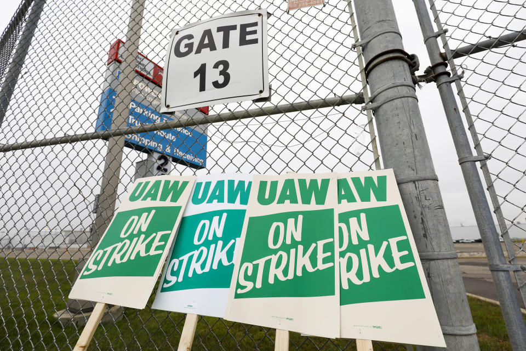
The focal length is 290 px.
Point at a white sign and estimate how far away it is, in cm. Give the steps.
Position in the image: (381, 265)
Edges: (358, 173), (399, 342)
Size in pixels = √((399 - 358)² + (342 - 173)²) = 174 px
Physical size ≈ 63.5 cm
Depth = focal length × physical size / size in pixels = 290 × 63.5 / 174 = 105.8 cm
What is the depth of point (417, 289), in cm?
101.4
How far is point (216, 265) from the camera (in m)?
1.29
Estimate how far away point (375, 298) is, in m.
1.03
